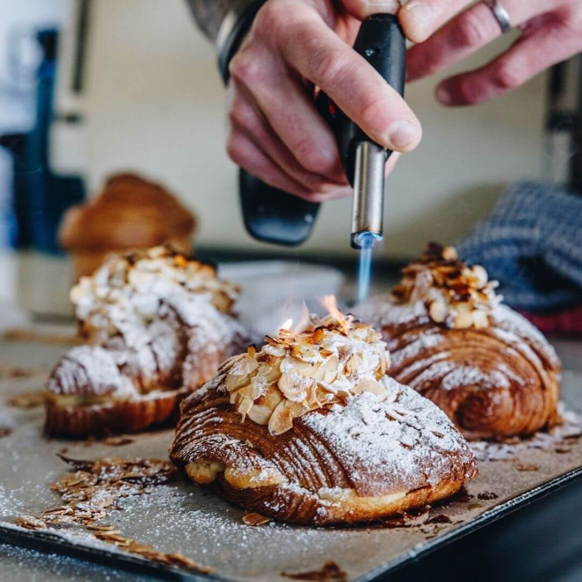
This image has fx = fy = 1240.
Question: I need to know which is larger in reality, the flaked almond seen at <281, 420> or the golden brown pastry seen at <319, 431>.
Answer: the golden brown pastry

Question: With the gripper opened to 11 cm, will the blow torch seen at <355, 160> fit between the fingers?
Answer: yes

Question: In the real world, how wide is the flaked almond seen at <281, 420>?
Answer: approx. 1.1 cm

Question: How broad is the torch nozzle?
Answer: approx. 1.5 cm

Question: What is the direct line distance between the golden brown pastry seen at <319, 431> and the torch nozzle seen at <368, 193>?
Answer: approx. 12.1 cm

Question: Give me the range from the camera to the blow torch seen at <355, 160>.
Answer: approx. 63.6 cm

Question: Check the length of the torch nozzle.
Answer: approx. 5.3 cm

